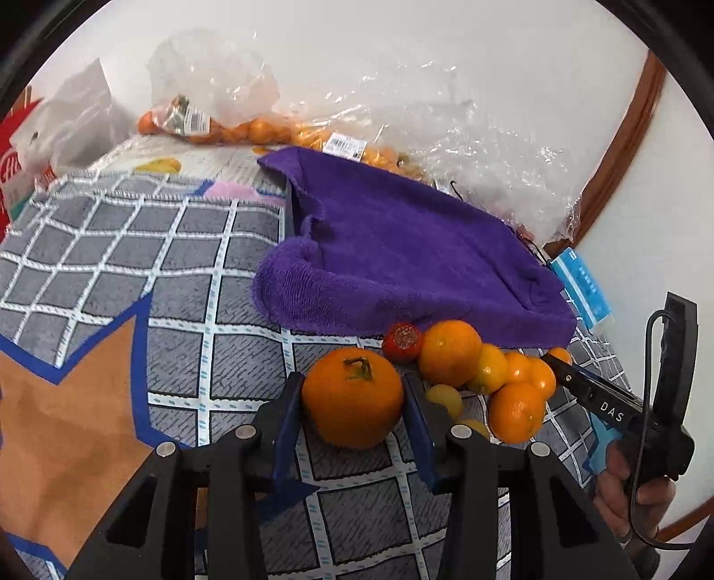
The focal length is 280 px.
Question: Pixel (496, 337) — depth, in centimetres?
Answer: 19.3cm.

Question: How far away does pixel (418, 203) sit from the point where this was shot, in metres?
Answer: 0.320m.

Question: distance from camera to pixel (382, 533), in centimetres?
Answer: 8.6cm.

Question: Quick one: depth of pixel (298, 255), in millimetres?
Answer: 128mm.

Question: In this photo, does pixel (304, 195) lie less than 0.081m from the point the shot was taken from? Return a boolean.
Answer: False

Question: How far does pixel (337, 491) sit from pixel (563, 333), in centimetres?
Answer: 28.7cm.

